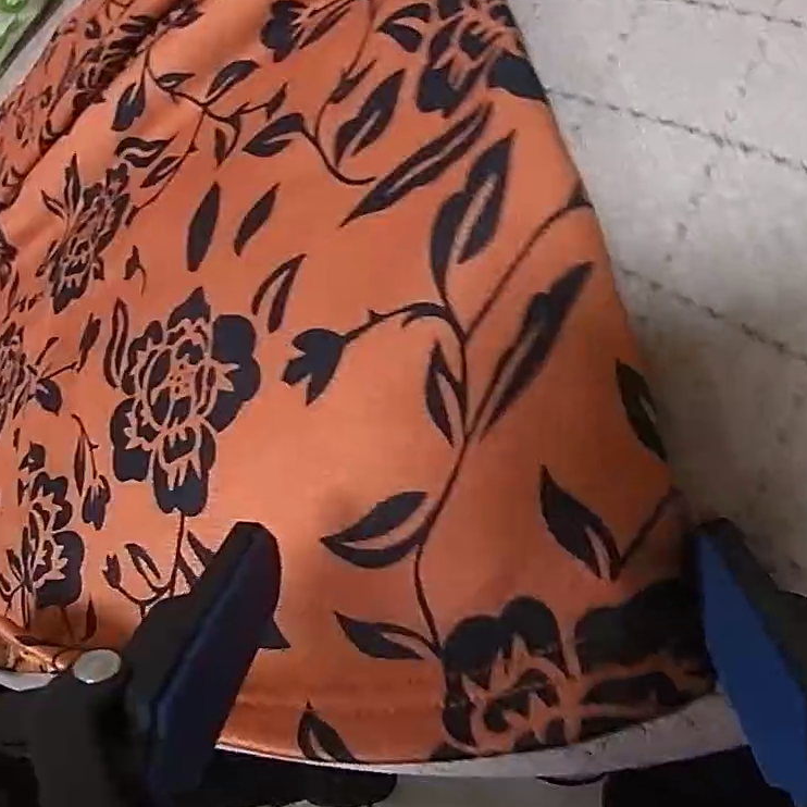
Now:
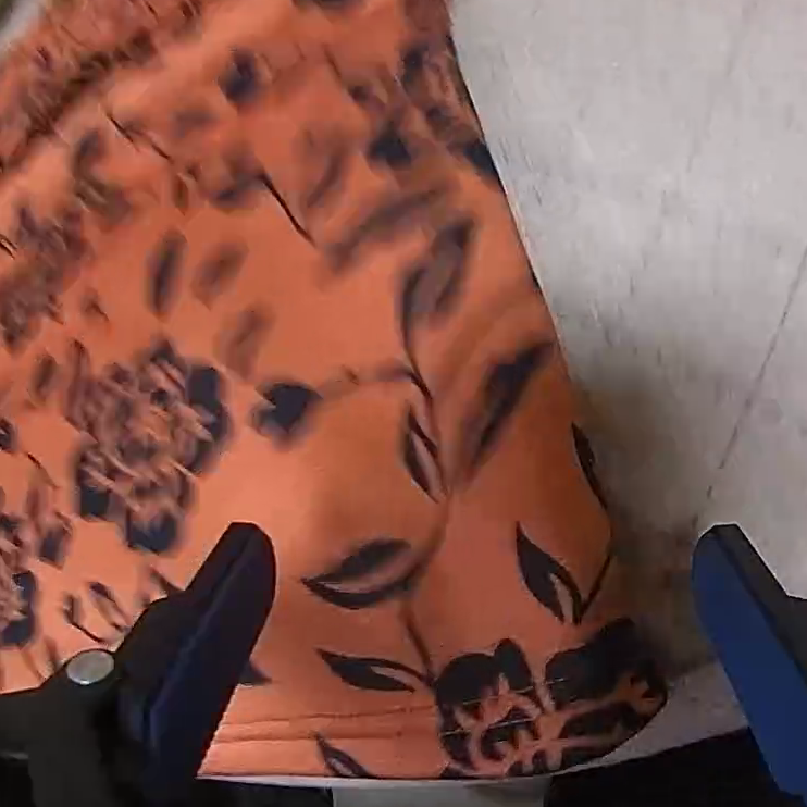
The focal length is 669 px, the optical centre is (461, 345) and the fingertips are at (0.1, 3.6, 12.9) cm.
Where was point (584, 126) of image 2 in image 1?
[633, 48]
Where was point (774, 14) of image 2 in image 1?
out of view
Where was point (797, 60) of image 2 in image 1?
out of view
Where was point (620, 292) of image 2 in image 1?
[678, 215]
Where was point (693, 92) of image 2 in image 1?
[750, 11]
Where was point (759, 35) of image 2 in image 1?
out of view
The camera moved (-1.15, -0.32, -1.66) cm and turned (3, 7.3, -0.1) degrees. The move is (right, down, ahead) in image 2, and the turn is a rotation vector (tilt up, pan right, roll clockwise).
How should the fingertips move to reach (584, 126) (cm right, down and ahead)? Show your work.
In image 1: (633, 48)
Lens distortion: too large to triangulate
Estimated depth ≈ 17.0 cm
Right of the camera ≈ 3.3 cm
Down from the camera ≈ -5.8 cm
Offset = (right, down, depth) - fingertips = (3.3, -5.8, 17.0) - (0.1, 3.6, 12.9) = (3.2, -9.4, 4.1) cm
Is that point where the fingertips would close? no
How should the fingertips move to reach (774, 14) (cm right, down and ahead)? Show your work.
In image 1: out of view, so can't triangulate
Estimated depth ≈ 15.4 cm
Right of the camera ≈ 8.7 cm
Down from the camera ≈ -9.2 cm
Offset = (right, down, depth) - fingertips = (8.7, -9.2, 15.4) - (0.1, 3.6, 12.9) = (8.6, -12.8, 2.5) cm
Is that point where the fingertips would close? no
